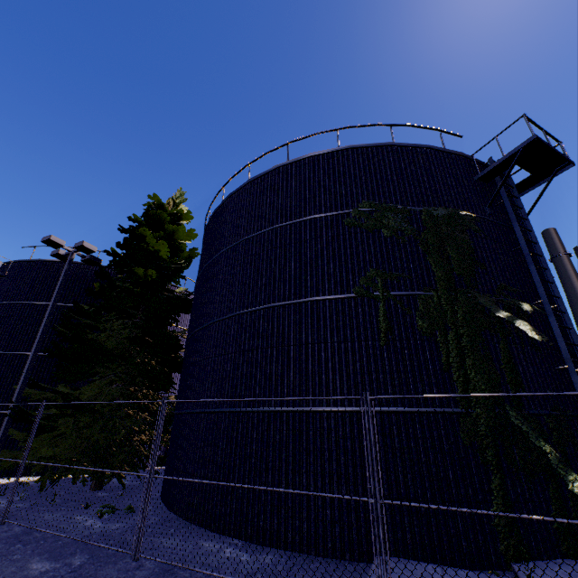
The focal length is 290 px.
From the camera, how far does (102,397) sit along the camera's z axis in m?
12.0

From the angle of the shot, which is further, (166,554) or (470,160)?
(470,160)

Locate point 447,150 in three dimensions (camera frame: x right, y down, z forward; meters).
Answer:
(6.07, -5.31, 11.06)

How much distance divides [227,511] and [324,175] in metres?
10.9

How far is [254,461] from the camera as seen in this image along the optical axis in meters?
7.65

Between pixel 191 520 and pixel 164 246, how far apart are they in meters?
11.8

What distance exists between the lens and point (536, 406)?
7348 mm

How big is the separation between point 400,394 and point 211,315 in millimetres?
7145

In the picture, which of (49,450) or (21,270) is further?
(21,270)

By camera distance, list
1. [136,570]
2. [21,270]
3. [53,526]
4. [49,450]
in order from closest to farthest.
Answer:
[136,570]
[53,526]
[49,450]
[21,270]

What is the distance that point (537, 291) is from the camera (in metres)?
9.48

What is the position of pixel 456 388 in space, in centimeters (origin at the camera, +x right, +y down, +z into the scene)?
(419, 250, 723)

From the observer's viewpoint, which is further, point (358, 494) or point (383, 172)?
point (383, 172)

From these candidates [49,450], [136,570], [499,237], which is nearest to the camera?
[136,570]

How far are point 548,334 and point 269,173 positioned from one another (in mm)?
11115

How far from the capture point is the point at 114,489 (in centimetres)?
1220

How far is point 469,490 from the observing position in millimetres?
6324

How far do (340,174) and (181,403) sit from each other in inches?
415

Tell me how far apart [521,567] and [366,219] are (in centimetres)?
883

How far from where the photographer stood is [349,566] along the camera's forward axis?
5.85 meters

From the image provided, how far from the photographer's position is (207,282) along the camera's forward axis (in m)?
12.5

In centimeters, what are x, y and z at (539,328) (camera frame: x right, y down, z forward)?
(751, 118, 866)

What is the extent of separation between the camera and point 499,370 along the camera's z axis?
7.55 metres
